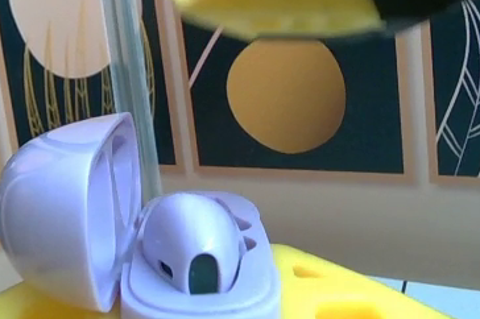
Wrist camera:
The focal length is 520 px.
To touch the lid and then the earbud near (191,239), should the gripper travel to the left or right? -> Right
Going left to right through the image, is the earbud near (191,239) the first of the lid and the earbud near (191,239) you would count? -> No
